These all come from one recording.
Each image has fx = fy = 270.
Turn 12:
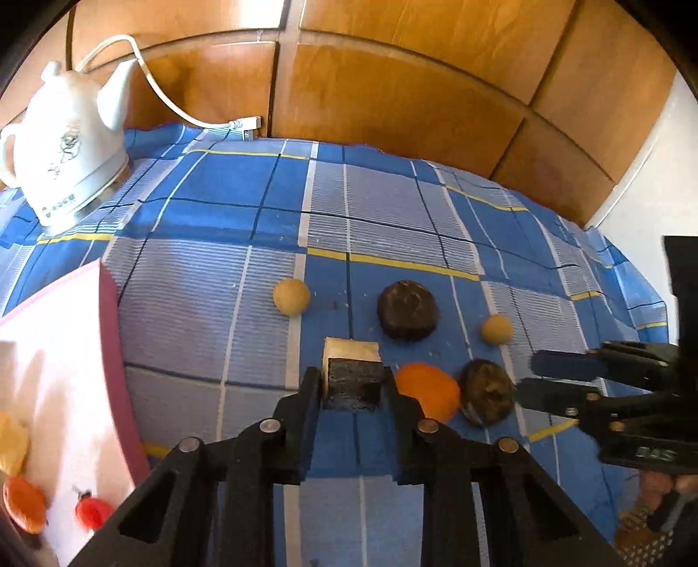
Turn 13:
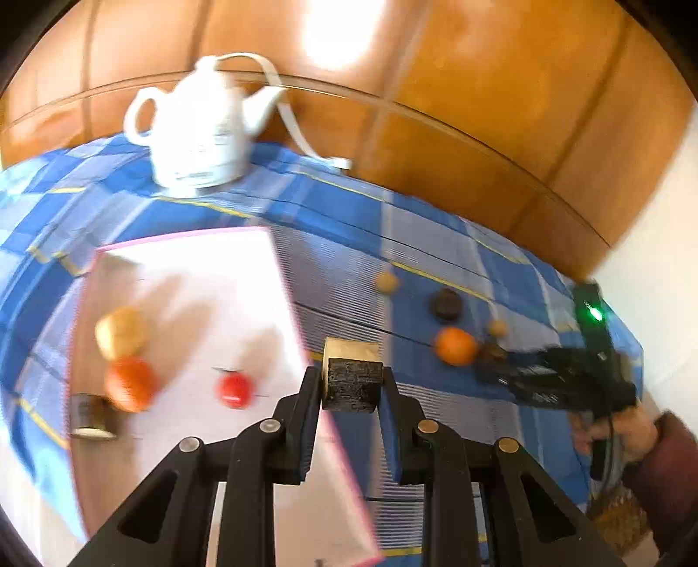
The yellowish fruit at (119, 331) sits 147 millimeters from the camera.
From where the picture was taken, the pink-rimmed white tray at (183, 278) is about 220 millimeters away.
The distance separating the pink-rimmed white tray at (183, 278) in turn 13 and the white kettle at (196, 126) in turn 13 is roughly 195 millimeters.
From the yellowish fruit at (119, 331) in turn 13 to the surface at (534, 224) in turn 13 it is 741 millimeters.
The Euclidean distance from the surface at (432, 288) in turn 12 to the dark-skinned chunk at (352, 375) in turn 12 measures 136 millimeters.
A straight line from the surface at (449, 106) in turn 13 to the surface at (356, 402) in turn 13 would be 491 millimeters long.
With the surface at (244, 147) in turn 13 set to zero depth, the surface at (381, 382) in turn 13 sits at -205 millimeters.
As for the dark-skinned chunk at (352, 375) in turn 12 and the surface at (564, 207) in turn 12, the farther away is the surface at (564, 207) in turn 12.
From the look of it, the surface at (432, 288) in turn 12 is 215 millimeters from the camera.
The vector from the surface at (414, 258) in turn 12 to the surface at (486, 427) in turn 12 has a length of 151 millimeters.
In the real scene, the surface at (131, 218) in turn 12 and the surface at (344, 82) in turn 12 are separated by 306 millimeters, point to point.
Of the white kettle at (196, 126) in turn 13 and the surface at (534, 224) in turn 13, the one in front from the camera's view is the white kettle at (196, 126) in turn 13.
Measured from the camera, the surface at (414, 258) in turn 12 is 229 millimeters away.
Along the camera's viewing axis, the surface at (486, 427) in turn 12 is 156 millimeters out.
